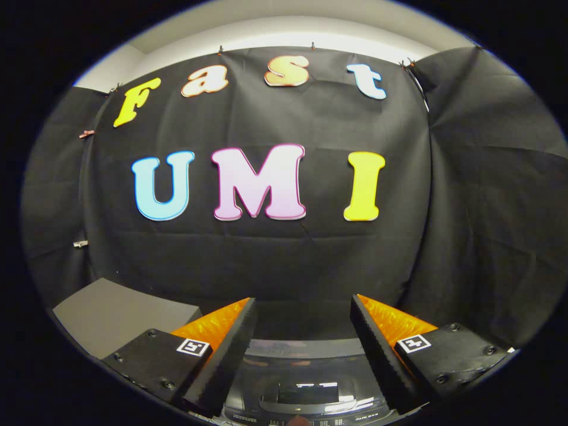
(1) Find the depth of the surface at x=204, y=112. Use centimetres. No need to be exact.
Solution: around 65 centimetres
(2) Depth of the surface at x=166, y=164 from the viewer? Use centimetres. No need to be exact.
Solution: around 68 centimetres
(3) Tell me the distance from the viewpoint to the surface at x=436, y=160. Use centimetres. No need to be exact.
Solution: around 62 centimetres
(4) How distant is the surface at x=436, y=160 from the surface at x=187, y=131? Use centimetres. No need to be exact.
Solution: around 106 centimetres
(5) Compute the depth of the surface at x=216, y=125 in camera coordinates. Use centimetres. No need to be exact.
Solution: around 67 centimetres
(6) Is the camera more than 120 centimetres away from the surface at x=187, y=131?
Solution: no
